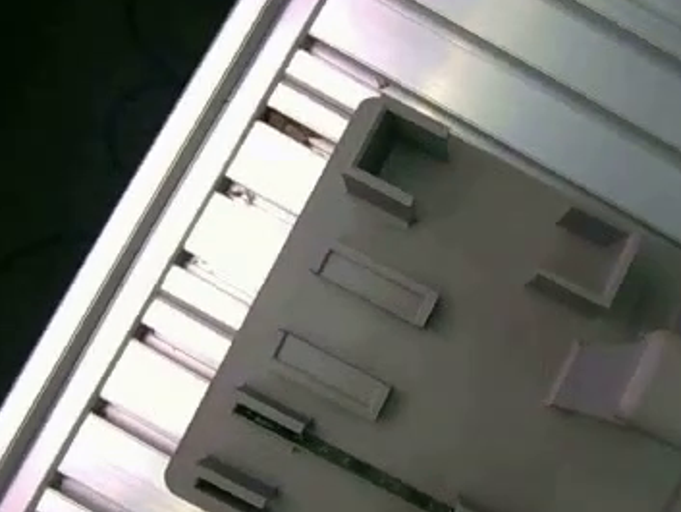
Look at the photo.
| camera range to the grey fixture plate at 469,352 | 34 centimeters |
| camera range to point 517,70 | 37 centimeters |
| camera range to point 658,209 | 35 centimeters |
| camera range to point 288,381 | 35 centimeters |
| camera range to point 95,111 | 123 centimeters |
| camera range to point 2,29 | 126 centimeters |
